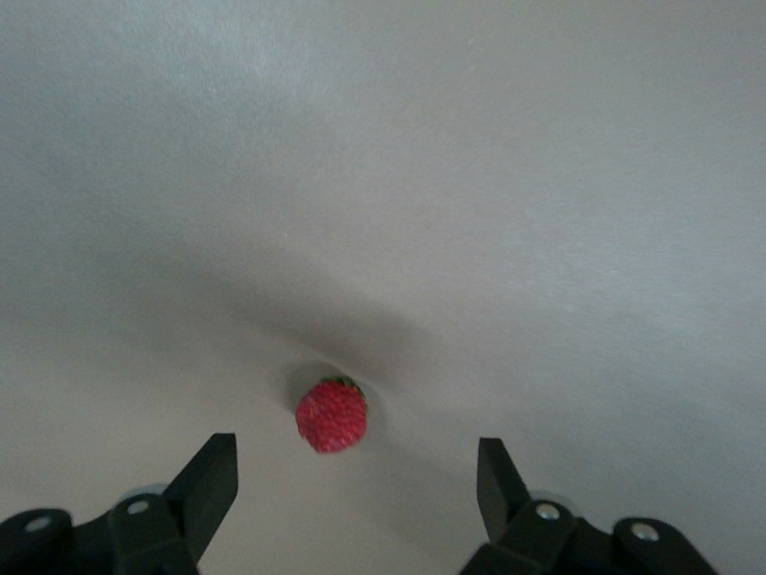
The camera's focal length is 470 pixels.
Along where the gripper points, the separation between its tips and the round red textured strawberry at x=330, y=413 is 1.1 inches.
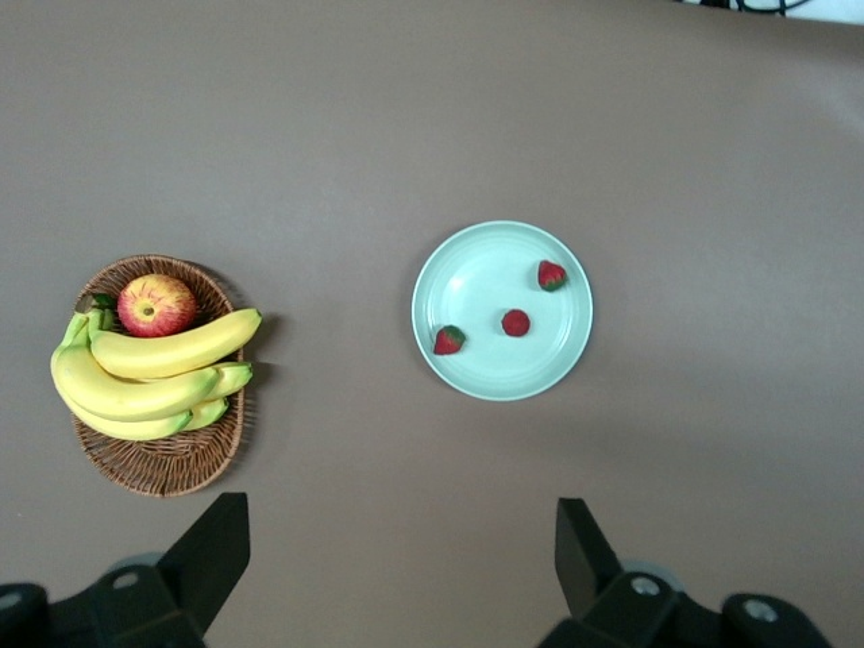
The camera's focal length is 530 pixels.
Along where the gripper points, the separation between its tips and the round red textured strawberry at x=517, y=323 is 16.6 inches.
